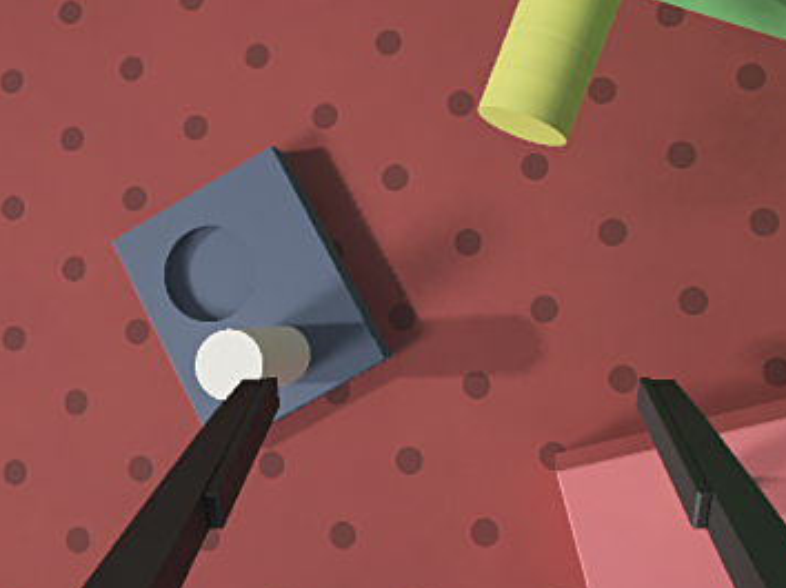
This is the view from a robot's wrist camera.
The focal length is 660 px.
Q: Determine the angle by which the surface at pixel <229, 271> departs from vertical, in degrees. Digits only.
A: 90
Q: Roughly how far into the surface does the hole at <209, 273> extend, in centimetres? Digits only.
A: 0.4
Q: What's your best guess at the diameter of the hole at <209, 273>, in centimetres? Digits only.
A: 3.1
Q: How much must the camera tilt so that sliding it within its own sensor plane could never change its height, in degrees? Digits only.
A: 12
